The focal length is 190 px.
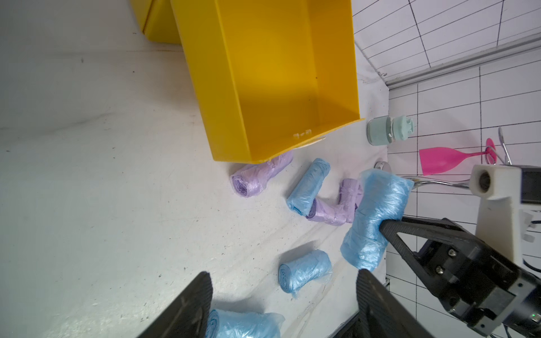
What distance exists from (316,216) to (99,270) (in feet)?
0.97

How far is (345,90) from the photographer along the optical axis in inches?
9.65

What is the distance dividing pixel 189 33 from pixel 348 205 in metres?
0.41

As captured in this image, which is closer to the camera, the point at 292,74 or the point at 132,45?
the point at 132,45

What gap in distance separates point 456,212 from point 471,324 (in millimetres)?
578

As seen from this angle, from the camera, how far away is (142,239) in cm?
19.5

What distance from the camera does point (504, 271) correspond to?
6.14 inches

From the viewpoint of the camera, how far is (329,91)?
25.9 centimetres

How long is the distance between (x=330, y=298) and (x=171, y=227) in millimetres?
389

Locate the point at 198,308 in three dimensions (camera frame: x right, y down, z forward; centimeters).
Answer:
(-3.0, 5.6, 8.2)

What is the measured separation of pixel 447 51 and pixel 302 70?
2.050 feet

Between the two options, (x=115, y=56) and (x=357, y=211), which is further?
(x=357, y=211)

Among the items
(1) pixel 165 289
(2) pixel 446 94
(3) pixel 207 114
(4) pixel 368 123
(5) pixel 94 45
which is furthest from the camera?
(2) pixel 446 94

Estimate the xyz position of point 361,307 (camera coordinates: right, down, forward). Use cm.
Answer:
(4.2, 6.0, 8.6)

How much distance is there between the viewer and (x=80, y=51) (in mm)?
168

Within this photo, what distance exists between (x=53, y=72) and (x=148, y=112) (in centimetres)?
6.5

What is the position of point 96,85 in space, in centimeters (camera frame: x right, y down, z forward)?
(-15.2, -6.9, 17.4)

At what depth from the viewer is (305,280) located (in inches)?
12.34

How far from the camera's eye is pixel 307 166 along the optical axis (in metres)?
0.38

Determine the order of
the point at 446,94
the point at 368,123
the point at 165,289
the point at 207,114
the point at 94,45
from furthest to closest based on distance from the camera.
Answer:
the point at 446,94
the point at 368,123
the point at 165,289
the point at 94,45
the point at 207,114

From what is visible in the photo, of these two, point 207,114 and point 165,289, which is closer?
point 207,114

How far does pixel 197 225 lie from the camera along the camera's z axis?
23.1cm

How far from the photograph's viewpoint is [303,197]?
321 mm
